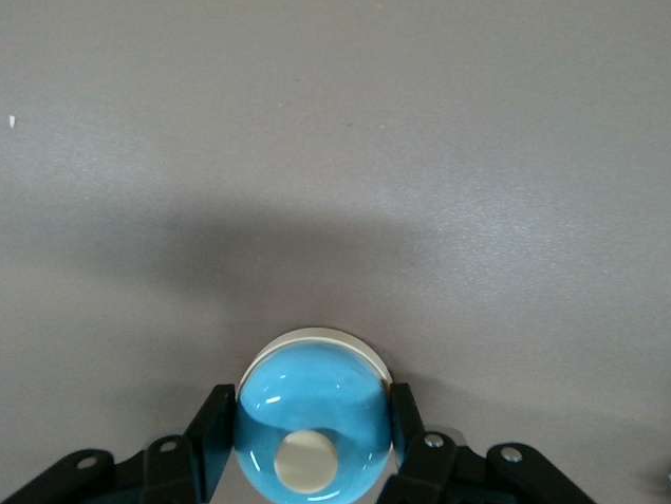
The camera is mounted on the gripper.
Along the viewing direction, how far away is the surface at 396,60?
A: 8.9 cm
B: 15.9 cm
B

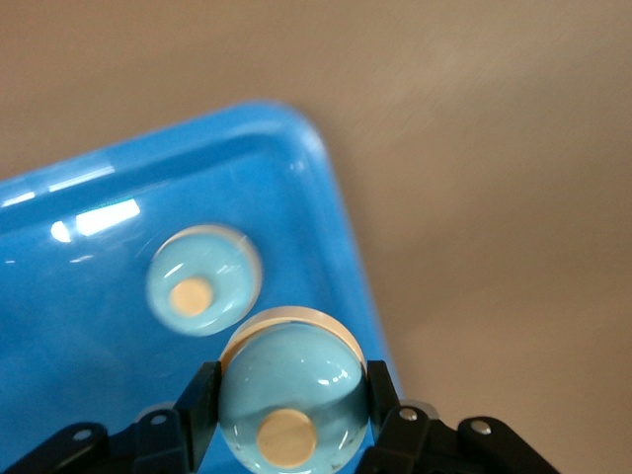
Along the viewing direction, how far away is the surface at 442,261?
A: 45.4 cm
B: 24.9 cm
C: 7.5 cm
D: 13.6 cm
B

